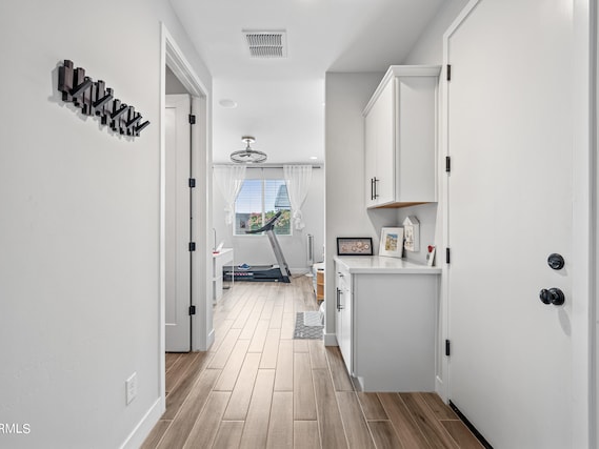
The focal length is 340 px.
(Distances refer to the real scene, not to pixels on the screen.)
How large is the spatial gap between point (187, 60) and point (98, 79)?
137 centimetres

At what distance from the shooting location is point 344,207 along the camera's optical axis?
3195 mm

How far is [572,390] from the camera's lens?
1181mm

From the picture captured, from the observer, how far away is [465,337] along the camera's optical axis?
1929 mm

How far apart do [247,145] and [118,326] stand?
175 inches

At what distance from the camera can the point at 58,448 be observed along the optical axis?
110 centimetres

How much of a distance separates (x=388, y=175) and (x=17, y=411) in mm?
2289

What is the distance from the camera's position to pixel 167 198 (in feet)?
9.76

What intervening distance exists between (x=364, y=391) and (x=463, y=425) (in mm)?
602

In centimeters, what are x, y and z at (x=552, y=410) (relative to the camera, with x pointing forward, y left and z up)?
(129, -95, -70)

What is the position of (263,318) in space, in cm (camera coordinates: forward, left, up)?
(414, 44, -115)

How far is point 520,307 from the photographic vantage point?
1.47 m

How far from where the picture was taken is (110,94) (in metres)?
1.35

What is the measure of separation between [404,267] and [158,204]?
1618 millimetres

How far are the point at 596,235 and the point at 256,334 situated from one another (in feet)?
9.76

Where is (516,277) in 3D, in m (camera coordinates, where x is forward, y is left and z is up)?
(1.50, -0.95, -0.23)

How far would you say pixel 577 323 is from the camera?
3.78 feet

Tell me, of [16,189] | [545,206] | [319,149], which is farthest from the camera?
[319,149]

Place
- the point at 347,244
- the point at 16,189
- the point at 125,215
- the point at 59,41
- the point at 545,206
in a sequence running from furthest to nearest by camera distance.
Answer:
1. the point at 347,244
2. the point at 125,215
3. the point at 545,206
4. the point at 59,41
5. the point at 16,189

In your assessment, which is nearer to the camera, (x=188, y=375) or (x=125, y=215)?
(x=125, y=215)

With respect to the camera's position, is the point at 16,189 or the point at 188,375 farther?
the point at 188,375

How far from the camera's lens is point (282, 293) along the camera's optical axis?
569 cm

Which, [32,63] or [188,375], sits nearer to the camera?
[32,63]
